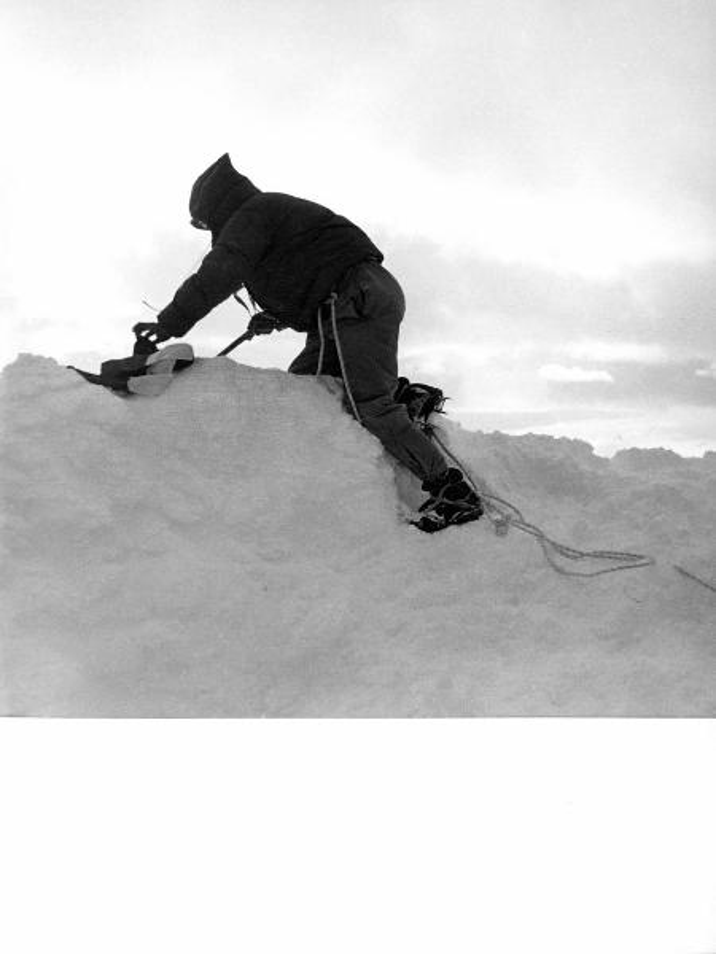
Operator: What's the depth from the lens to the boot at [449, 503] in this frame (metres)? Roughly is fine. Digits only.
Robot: 4.93
